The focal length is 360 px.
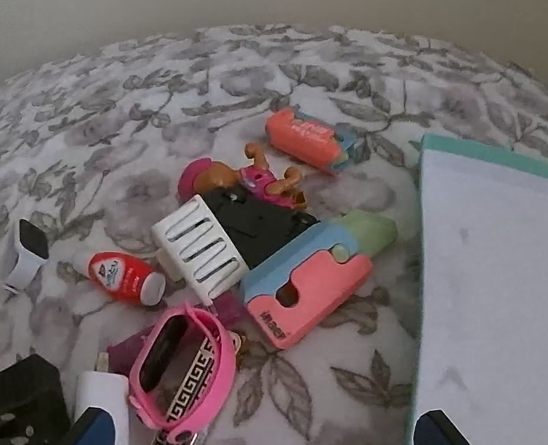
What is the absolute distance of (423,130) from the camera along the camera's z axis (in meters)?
0.285

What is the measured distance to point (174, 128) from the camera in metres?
0.327

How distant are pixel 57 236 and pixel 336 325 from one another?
0.228m

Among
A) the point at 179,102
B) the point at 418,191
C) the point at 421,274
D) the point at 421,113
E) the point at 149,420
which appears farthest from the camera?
the point at 179,102

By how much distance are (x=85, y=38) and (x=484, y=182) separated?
725mm

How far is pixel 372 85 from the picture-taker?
1.071 feet

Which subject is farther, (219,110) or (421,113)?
(219,110)

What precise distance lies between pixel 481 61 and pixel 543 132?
0.533 feet

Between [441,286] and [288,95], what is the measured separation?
23.2 centimetres

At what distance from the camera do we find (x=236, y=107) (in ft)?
1.098

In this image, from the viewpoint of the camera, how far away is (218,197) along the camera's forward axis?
211 millimetres

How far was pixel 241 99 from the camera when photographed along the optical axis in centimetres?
34.3

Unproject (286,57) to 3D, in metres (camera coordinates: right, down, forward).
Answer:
(0.016, -0.197, 0.399)

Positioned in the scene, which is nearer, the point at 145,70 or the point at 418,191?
the point at 418,191

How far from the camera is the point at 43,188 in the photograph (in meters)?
0.309

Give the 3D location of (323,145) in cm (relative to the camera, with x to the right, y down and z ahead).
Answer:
(3.5, -5.6, 25.2)

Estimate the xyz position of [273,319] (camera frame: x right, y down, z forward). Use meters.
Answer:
(0.000, 0.046, 0.168)

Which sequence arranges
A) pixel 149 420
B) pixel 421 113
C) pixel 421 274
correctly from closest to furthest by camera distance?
pixel 149 420, pixel 421 274, pixel 421 113

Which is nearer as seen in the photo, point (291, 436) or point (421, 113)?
point (291, 436)

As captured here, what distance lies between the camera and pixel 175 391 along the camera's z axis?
170 millimetres

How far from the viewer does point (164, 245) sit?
0.577 ft

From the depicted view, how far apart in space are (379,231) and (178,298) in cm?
12.4

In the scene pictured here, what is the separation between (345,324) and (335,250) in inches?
1.58
